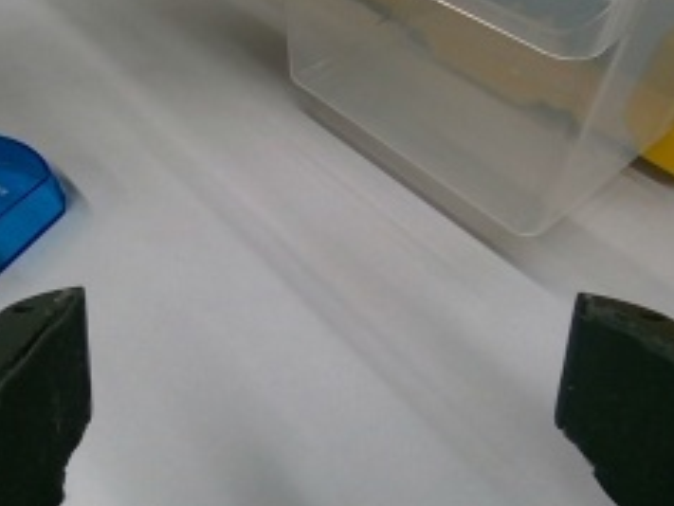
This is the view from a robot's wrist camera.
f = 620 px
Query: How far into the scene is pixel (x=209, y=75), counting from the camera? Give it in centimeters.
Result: approx. 28.2cm
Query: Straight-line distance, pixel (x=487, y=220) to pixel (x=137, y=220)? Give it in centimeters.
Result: approx. 12.7cm
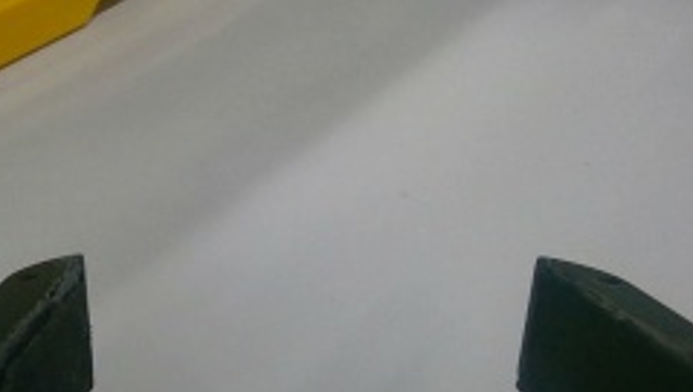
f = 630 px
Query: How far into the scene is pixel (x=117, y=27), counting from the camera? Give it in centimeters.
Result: approx. 27.0cm
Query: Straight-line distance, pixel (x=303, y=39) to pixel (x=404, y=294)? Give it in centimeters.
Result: approx. 13.2cm
